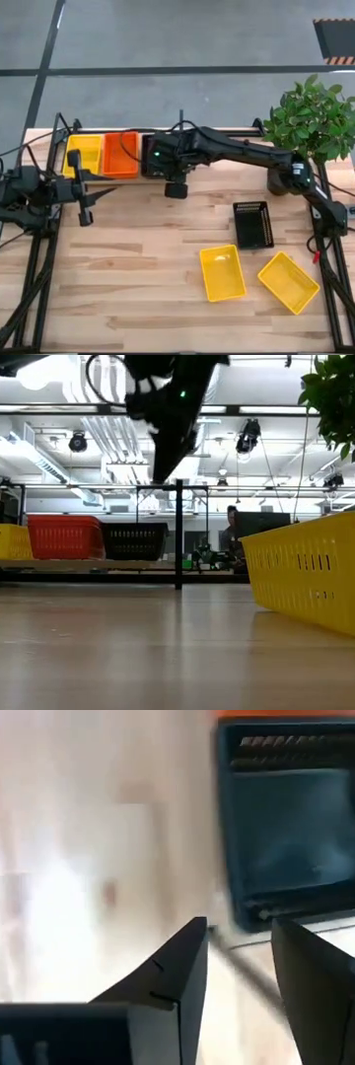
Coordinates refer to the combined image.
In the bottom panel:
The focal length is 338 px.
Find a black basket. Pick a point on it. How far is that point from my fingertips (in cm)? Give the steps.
Where the fingertips would meet: pixel (245, 938), depth ≈ 10.9 cm
Black basket: pixel (341, 828), depth ≈ 26.9 cm
Forward = object depth − fingertip depth = 26.9 − 10.9 = 16.0 cm
Right of the fingertips ≈ 9.3 cm
Down from the fingertips ≈ -6.0 cm
Total distance = √(forward² + right² + down²) = √(16.0² + 9.3² + (-6.0)²) = 19.5 cm
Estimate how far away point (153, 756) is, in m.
0.263
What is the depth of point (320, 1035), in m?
0.072
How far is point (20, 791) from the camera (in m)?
0.242
